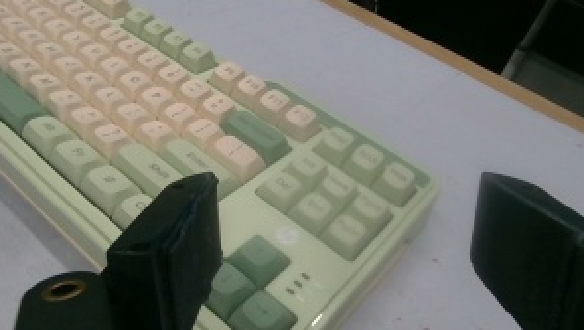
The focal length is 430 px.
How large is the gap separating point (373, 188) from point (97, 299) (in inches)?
6.79

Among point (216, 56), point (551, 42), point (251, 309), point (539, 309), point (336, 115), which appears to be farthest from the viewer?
point (551, 42)

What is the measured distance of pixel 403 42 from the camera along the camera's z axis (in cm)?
46.9

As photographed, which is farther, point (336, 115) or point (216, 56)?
point (216, 56)

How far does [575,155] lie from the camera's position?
14.00 inches

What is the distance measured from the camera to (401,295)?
20.9 cm

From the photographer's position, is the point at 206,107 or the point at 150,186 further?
the point at 206,107

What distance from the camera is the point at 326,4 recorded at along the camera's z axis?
1.667ft

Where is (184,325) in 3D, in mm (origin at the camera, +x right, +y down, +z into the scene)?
(-19, 29, 77)

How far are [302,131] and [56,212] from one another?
125mm

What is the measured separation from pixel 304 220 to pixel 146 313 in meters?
0.130

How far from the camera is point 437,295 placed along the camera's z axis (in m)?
0.213

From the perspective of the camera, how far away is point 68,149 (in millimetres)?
200

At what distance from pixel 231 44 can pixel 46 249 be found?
0.803ft

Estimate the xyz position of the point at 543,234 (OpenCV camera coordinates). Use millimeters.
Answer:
(47, 13, 77)

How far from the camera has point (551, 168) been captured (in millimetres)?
331

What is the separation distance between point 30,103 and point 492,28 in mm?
1711

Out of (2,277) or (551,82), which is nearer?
(2,277)

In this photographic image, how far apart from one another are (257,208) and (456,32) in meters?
1.768

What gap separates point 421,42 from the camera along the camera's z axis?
1.713 ft

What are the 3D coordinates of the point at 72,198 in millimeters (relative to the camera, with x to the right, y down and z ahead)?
(-95, 15, 189)

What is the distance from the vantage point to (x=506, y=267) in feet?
0.285

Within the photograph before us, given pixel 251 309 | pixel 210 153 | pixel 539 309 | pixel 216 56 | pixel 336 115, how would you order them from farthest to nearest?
pixel 216 56 > pixel 336 115 > pixel 210 153 > pixel 251 309 > pixel 539 309
